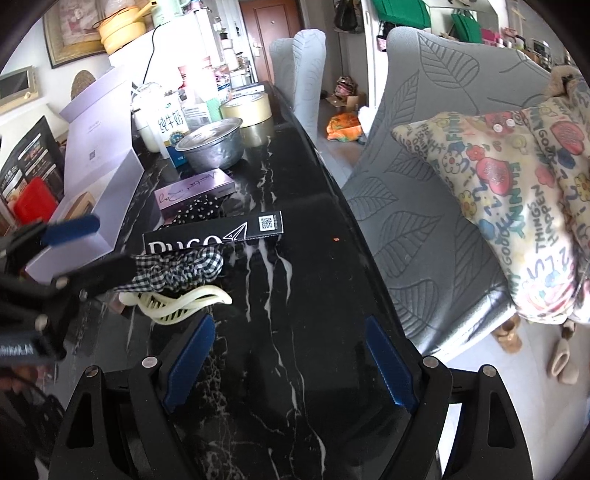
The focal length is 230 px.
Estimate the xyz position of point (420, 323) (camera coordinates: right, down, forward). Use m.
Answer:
(0.178, 0.097, 0.263)

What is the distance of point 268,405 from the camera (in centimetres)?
11.6

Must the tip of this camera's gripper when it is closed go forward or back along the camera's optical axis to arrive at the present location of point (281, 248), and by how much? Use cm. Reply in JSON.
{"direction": "forward", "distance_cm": 6.1}

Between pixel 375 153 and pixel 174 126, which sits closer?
pixel 174 126

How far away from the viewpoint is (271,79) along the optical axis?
2.907 m

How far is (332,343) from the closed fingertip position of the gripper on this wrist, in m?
0.035

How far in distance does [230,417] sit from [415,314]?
26.6cm

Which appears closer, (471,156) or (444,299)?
(471,156)

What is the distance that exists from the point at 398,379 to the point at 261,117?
0.464 metres

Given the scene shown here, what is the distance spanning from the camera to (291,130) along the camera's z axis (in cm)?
34.9

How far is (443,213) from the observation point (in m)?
0.243

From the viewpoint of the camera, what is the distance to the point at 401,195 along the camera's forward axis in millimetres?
319

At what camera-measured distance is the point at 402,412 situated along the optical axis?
0.099 meters

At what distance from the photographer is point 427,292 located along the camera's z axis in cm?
25.9

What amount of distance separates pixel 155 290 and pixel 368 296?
161 mm

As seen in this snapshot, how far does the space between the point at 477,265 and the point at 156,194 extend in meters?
0.380

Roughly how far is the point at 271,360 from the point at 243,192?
0.185 meters

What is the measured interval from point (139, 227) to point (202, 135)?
0.537 ft

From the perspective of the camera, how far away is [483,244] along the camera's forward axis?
0.185 metres

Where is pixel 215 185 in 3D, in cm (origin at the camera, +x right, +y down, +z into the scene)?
(-8.4, -7.5, 23.7)

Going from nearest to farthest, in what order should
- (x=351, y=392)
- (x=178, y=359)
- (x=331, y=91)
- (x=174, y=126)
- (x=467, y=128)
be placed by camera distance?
(x=178, y=359) → (x=351, y=392) → (x=467, y=128) → (x=174, y=126) → (x=331, y=91)

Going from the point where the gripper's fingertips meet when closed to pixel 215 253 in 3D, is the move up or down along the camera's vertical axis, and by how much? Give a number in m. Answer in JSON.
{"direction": "up", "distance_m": 0.036}

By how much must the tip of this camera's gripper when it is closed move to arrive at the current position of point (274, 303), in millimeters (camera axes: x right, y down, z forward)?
(-12, 0, 31)

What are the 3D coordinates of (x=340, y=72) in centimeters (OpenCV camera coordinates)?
(59.3, -212.8, 203.6)

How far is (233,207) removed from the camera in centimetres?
23.6

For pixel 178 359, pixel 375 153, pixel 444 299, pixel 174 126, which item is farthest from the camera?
pixel 375 153

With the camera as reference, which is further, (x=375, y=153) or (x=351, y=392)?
(x=375, y=153)
